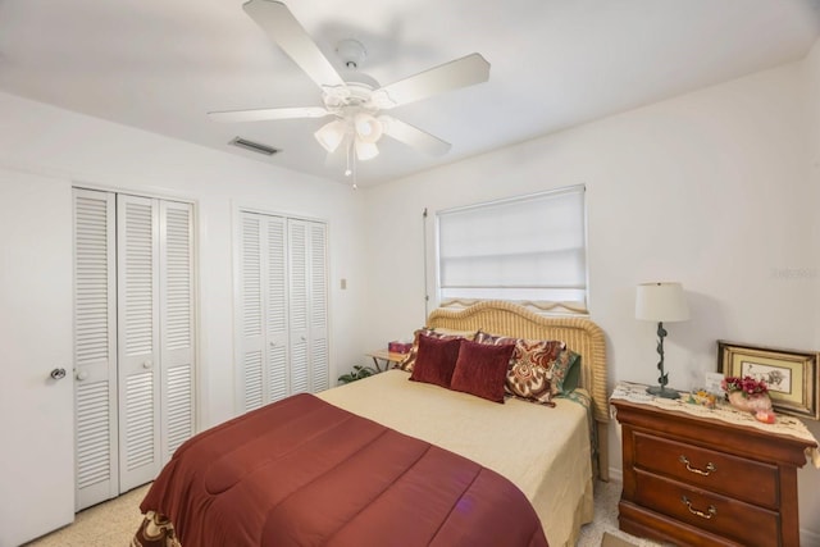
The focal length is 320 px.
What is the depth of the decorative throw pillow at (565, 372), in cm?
226.0
